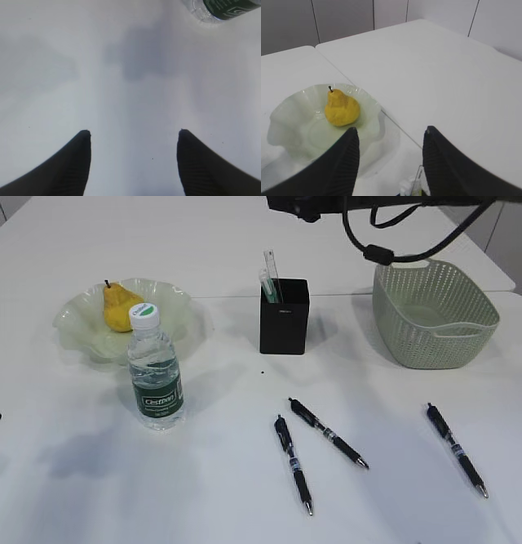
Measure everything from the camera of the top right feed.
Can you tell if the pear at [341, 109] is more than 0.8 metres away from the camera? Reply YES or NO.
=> NO
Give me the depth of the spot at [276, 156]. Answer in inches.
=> Depth: 15.4 inches.
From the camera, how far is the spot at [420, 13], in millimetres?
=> The camera is 1073 millimetres from the spot at [420, 13].
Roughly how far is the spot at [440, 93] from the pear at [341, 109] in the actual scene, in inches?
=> It's about 11.3 inches.
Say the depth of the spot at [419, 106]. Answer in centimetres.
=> Estimated at 52.0 centimetres.
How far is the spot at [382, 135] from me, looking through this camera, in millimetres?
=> Looks like 439 millimetres.
